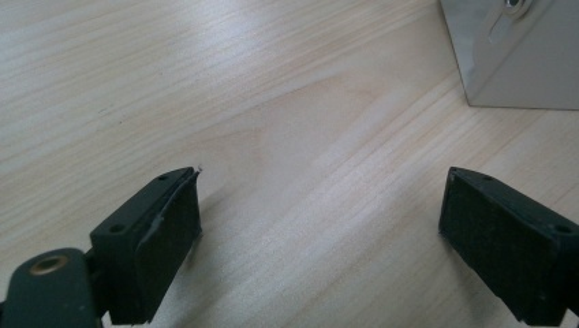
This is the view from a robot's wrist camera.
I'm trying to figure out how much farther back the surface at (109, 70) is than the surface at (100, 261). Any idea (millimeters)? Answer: 89 millimeters
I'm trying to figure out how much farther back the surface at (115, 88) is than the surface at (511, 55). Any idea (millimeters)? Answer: 30 millimeters
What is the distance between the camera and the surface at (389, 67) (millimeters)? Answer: 150 millimeters
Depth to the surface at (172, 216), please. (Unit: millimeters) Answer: 78 millimeters
